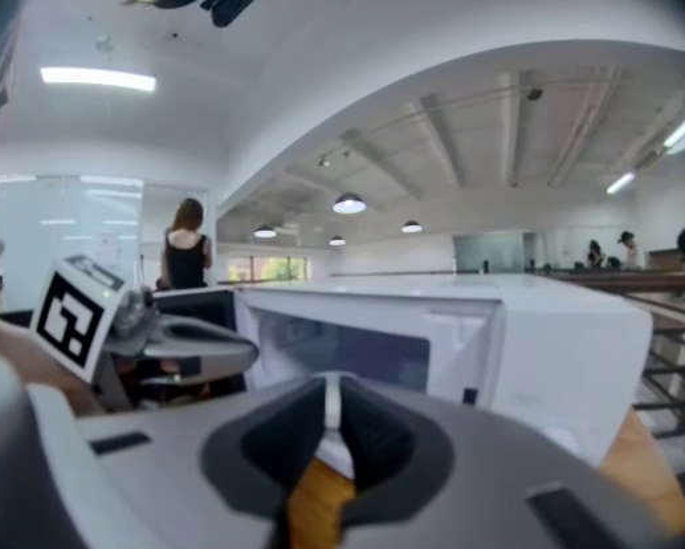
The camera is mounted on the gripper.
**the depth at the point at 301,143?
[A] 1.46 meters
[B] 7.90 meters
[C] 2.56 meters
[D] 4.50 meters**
A

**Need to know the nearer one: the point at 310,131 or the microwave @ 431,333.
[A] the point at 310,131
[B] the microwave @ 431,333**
B

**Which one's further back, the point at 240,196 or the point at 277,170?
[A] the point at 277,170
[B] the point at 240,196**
B

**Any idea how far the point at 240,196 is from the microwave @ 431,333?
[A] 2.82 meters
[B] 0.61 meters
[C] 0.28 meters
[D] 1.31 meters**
A

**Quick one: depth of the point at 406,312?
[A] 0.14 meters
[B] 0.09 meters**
A

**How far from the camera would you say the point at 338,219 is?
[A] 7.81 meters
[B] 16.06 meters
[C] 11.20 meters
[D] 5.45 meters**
D

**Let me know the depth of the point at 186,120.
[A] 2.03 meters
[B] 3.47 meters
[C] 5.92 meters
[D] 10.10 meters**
A

